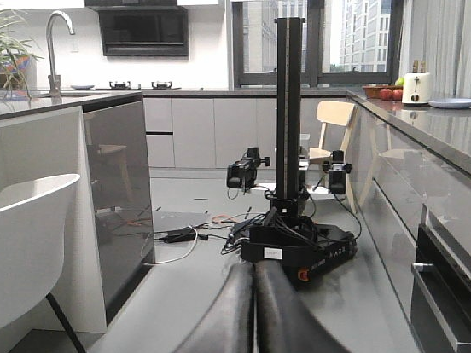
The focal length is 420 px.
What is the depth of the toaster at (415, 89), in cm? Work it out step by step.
Real span ≈ 12.6 cm
Edges: (404, 89), (430, 89)
Span in pixels = 430 - 404 = 26 px
Depth = focal length × real span / span in pixels = 420 × 12.6 / 26 = 203.5 cm
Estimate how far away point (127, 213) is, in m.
1.95
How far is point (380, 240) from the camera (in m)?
2.19
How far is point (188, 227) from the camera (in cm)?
278.8
